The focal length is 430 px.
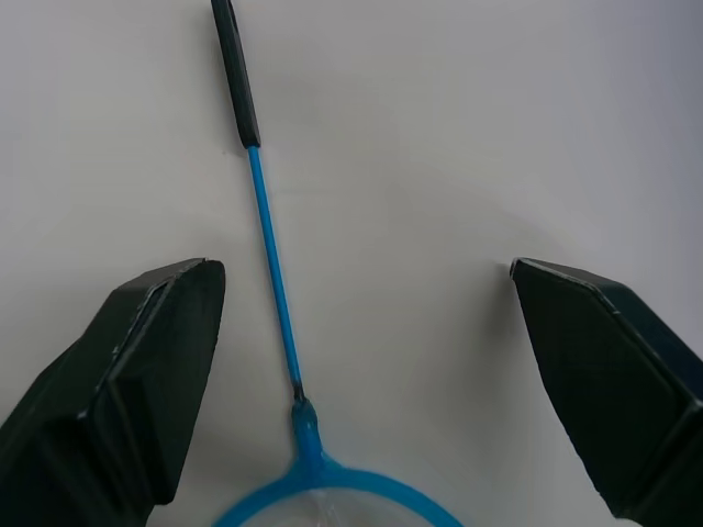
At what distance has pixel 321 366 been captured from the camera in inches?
4.00

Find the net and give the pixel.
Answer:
[275,273]

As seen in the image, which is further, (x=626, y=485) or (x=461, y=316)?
(x=461, y=316)

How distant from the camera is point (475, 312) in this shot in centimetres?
10.3

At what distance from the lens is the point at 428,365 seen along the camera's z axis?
0.102 metres

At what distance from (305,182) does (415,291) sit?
37 millimetres

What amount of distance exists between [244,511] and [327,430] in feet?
0.084

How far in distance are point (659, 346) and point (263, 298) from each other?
3.02 inches

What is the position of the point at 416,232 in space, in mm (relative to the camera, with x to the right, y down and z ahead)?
(16, -8, 105)

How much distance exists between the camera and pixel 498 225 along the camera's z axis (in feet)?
0.344

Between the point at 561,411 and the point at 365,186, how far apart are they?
6.4 centimetres

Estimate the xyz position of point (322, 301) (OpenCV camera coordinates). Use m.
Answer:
(-0.006, 0.009, 0.103)

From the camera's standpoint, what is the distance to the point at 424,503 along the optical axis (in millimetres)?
97

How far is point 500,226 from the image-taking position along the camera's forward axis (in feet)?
0.344

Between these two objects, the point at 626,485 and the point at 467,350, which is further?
the point at 467,350

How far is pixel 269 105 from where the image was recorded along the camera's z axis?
105 millimetres

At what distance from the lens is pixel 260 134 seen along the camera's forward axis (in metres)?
0.105
